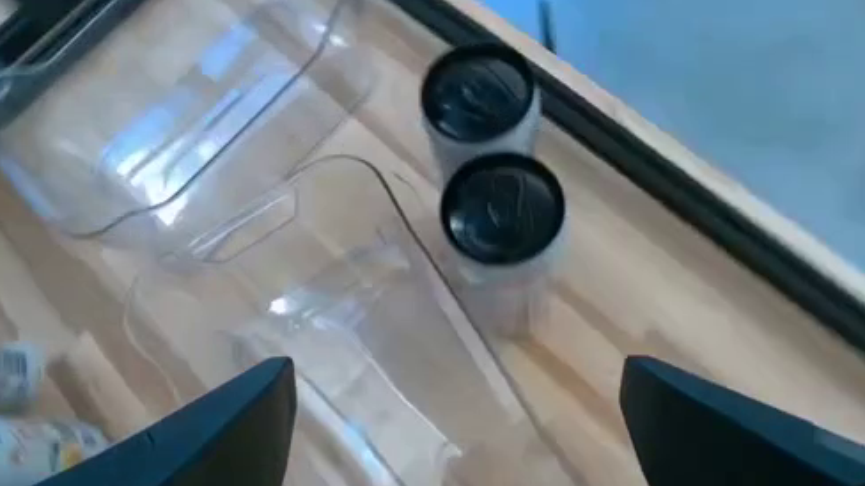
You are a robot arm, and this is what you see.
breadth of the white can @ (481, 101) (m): 0.055
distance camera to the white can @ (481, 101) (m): 0.267
